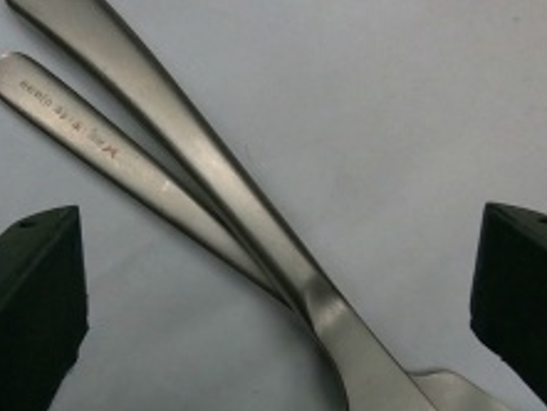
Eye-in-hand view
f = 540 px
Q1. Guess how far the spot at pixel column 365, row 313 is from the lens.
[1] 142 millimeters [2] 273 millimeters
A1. 1

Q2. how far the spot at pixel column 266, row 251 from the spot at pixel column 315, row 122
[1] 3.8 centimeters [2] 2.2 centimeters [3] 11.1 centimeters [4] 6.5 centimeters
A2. 1

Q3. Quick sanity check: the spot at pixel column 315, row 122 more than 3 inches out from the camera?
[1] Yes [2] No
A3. 1

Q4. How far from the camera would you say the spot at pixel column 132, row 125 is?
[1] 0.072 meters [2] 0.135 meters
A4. 2

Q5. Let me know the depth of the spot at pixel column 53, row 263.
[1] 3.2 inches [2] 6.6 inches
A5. 1

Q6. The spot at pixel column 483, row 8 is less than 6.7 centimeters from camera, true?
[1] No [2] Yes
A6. 1

